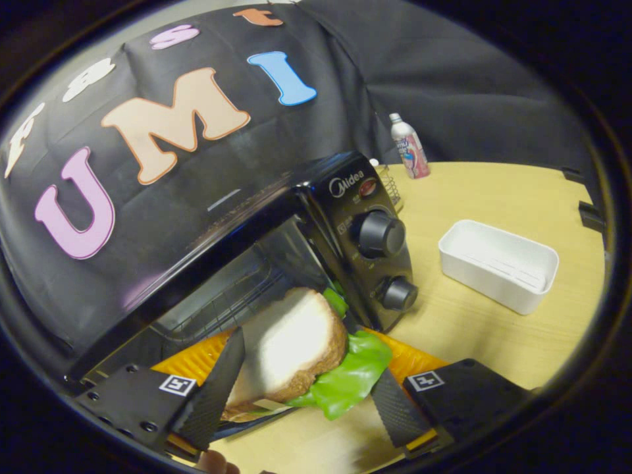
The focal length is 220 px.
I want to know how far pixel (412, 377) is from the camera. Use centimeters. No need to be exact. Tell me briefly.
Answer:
The distance from the camera to pixel (412, 377) is 6 centimeters.
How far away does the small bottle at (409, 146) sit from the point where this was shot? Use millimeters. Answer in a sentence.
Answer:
The range from the camera to the small bottle at (409, 146) is 434 millimeters.
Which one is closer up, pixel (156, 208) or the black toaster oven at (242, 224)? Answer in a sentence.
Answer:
Out of pixel (156, 208) and the black toaster oven at (242, 224), closest to the camera is the black toaster oven at (242, 224).
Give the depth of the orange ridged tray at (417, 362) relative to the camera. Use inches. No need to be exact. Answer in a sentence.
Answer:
In this image, the depth of the orange ridged tray at (417, 362) is roughly 3 inches.
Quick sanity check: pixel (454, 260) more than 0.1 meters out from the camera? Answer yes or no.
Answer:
yes
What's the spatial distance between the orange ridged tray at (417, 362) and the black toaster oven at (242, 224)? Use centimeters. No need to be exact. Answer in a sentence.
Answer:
The distance from the orange ridged tray at (417, 362) to the black toaster oven at (242, 224) is 12 centimeters.
